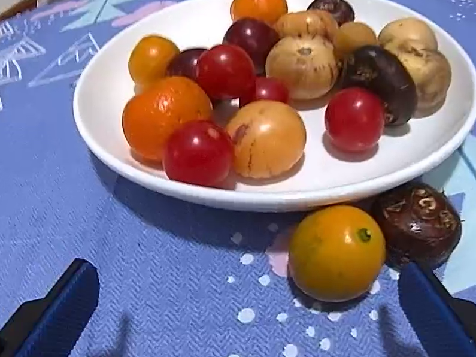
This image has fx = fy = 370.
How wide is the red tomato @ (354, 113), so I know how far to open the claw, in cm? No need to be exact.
3 cm

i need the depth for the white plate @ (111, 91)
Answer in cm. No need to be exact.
23 cm

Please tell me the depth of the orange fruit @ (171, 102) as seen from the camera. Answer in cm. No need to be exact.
17 cm

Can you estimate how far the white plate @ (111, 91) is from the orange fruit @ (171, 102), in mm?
86 mm

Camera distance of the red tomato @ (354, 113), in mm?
170 mm

